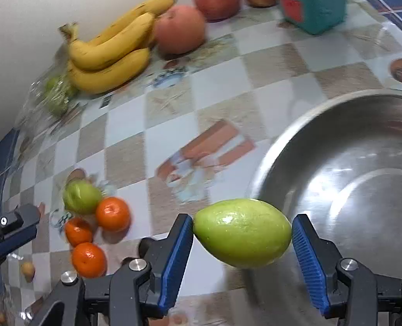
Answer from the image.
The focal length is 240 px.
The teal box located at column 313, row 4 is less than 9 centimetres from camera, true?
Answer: No
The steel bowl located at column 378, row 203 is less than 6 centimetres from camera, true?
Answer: No
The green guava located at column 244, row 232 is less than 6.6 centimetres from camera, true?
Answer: No
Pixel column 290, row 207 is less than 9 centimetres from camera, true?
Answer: No
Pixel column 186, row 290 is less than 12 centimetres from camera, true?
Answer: No
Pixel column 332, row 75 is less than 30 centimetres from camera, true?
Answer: Yes
